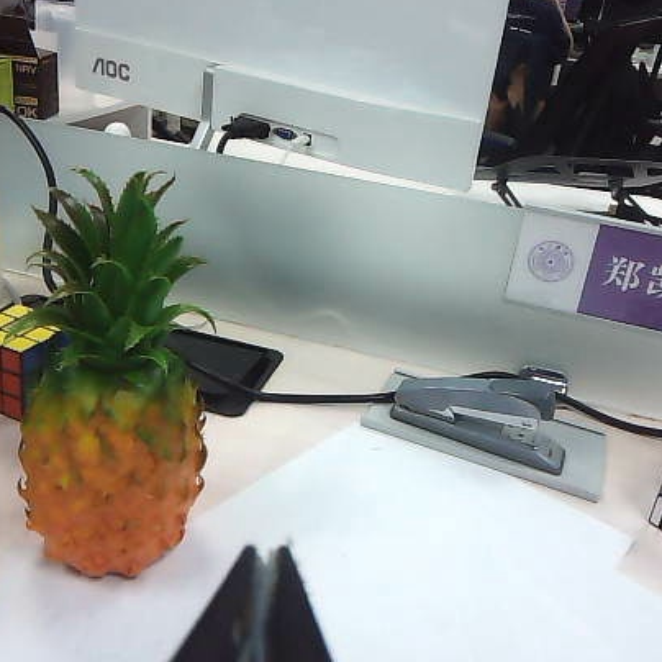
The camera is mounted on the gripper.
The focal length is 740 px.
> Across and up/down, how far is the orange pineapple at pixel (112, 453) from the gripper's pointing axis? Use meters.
Move the gripper 0.108 m to the left and 0.197 m down.
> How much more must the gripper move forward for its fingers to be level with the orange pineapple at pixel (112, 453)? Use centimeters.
20.9 cm along the approach axis.
